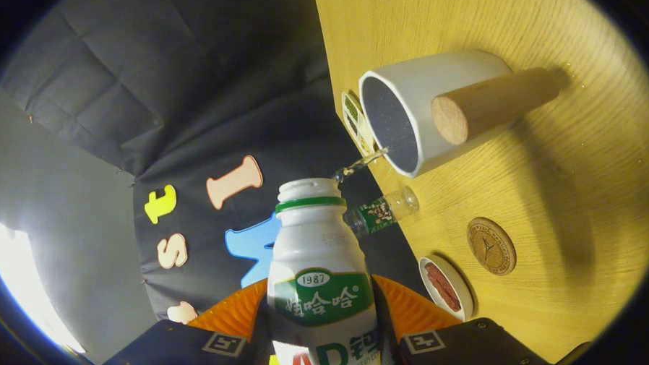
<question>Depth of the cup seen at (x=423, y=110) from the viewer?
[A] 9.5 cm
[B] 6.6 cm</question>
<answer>[A]</answer>
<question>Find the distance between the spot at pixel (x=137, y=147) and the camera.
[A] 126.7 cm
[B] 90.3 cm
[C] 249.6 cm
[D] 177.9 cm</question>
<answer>[B]</answer>
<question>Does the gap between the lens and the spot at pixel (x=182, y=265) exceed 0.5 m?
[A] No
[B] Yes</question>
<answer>[B]</answer>
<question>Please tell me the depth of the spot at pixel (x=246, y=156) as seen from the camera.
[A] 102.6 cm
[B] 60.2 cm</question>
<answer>[A]</answer>
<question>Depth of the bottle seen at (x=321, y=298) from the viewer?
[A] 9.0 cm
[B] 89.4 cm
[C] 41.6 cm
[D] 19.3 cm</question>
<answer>[A]</answer>
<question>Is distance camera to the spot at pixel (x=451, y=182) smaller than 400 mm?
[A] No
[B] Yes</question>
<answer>[B]</answer>
